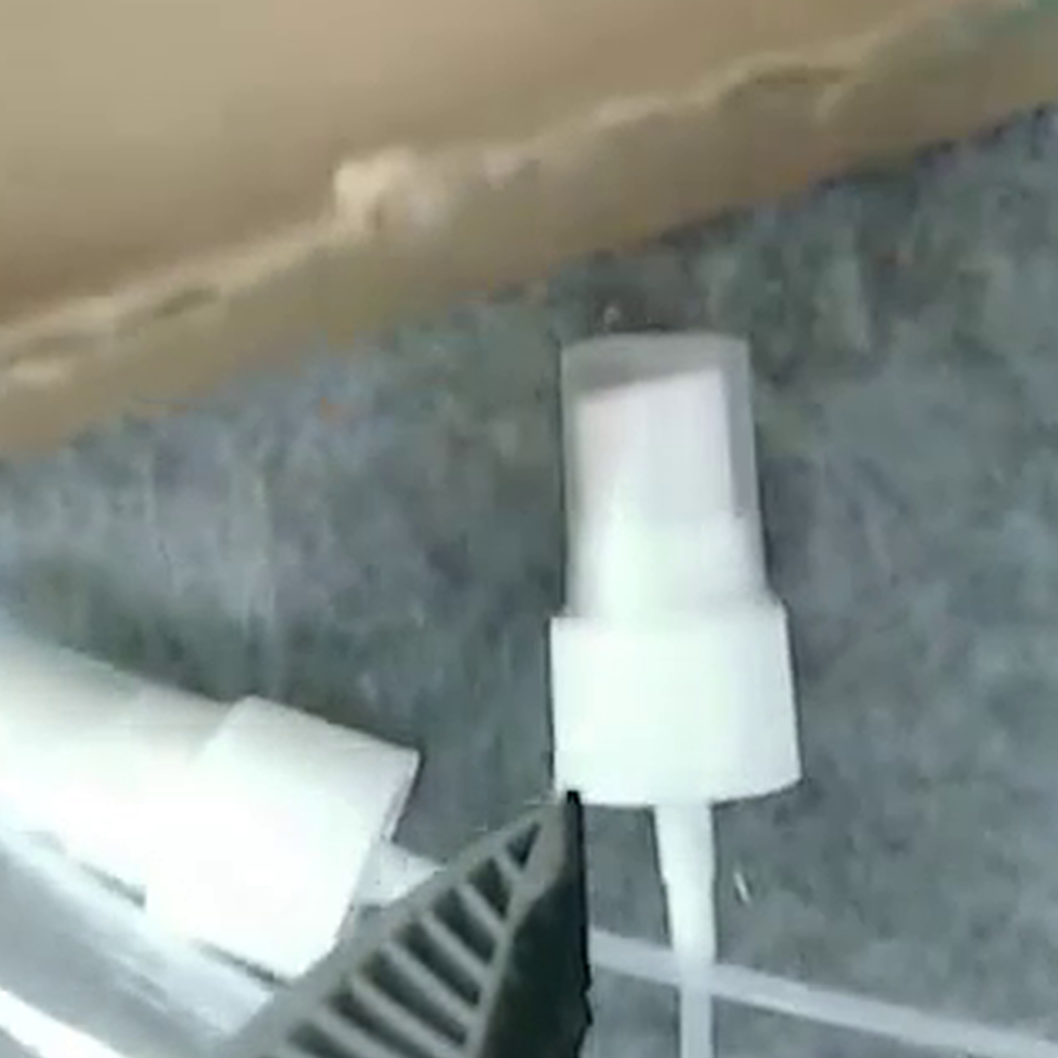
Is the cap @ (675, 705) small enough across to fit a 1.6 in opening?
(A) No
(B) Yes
(B)

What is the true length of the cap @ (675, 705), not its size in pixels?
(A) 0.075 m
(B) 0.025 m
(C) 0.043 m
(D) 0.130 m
(C)

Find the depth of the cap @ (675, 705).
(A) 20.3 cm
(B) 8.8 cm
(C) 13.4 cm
(C)

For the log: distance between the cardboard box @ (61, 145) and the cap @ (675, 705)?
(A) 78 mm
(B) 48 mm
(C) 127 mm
(A)

